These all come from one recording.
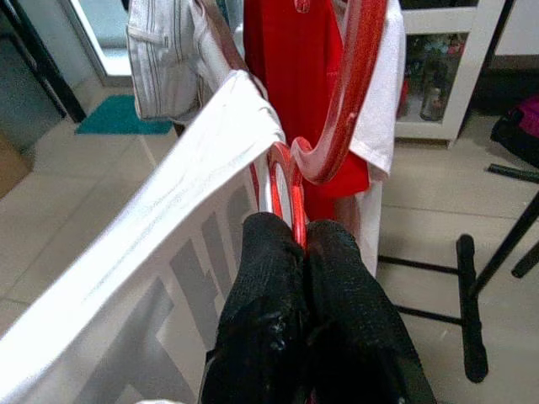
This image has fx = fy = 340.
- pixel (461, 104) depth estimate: 43 inches
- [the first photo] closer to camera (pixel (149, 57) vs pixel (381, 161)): pixel (381, 161)
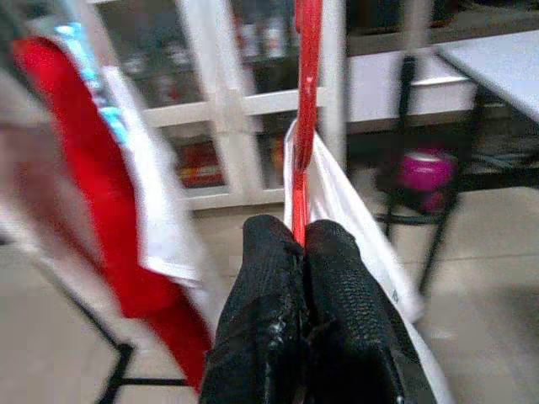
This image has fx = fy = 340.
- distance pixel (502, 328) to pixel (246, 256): 42 inches
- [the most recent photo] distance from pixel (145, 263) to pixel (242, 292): 13 inches
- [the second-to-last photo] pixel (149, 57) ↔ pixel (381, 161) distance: 12 inches
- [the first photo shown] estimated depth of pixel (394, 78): 13 inches
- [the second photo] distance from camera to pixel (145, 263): 14 inches
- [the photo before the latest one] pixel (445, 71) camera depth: 42 inches
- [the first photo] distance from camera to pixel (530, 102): 43 inches
